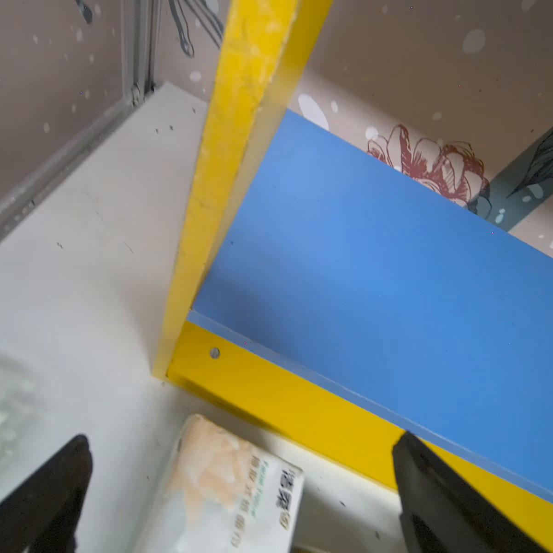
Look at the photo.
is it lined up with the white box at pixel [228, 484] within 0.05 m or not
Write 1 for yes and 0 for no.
0
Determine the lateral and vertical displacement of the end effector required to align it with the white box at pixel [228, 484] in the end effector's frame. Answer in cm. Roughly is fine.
left: 1 and down: 12
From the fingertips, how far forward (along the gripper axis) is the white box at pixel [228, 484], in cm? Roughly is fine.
6
